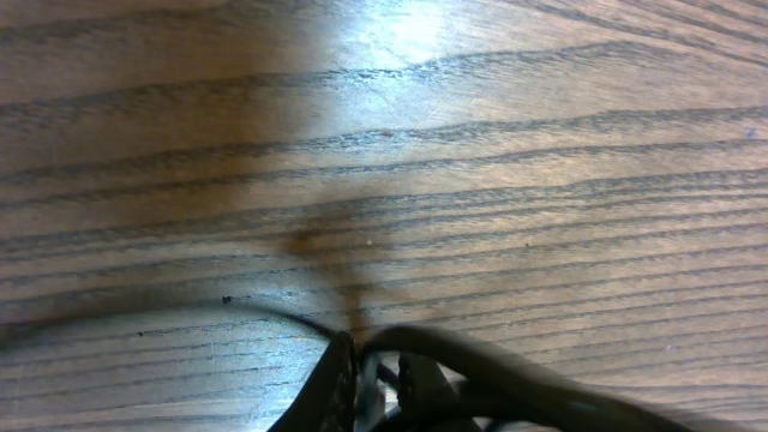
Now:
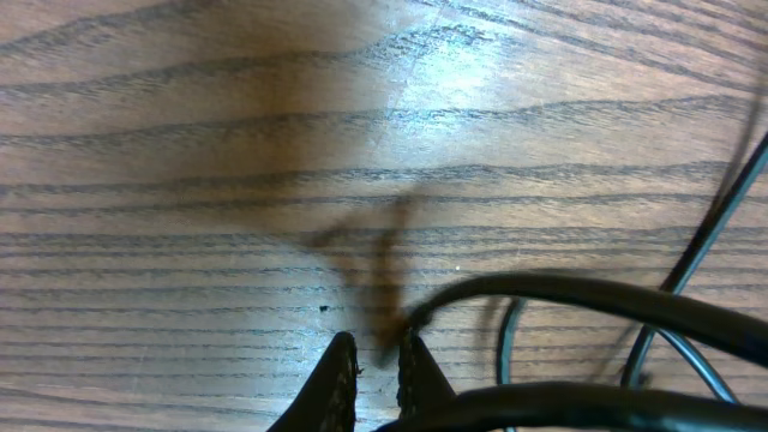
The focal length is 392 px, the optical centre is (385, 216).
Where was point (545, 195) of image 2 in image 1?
[453, 157]
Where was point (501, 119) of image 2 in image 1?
[394, 77]
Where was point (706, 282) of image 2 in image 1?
[622, 233]
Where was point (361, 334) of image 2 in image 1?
[274, 322]
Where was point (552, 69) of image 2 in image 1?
[444, 18]
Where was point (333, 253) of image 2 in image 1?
[227, 239]
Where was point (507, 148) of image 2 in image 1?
[405, 109]
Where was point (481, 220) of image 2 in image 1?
[388, 189]
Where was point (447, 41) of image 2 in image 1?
out of view
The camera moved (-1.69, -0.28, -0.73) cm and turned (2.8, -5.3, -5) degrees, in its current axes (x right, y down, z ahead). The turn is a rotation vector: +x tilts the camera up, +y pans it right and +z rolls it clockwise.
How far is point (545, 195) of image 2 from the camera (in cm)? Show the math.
Match in image 1: (453, 157)
Lens distortion: small
Corrected for the turn = (453, 157) rotated by (-2.8, 5.3, 5) degrees = (495, 183)
Disparity in x = 495 - 545 = -50 px
Pixels from centre = 495 - 385 = 110 px
Depth = (focal length * move right - pixels from centre * move ahead) / disparity = (392 * (-1.69) - 110 * (-0.73)) / (-50) = (-662.48 - (-80.3)) / (-50) = -582.18 / (-50) = 11.6 cm
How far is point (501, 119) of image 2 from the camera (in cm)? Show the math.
Match in image 1: (394, 77)
Lens distortion: small
Corrected for the turn = (394, 77) rotated by (-2.8, 5.3, 5) degrees = (441, 100)
Disparity in x = 441 - 501 = -60 px
Pixels from centre = 441 - 385 = 56 px
Depth = (focal length * move right - pixels from centre * move ahead) / disparity = (392 * (-1.69) - 56 * (-0.73)) / (-60) = (-662.48 - (-40.88)) / (-60) = -621.6 / (-60) = 10.4 cm
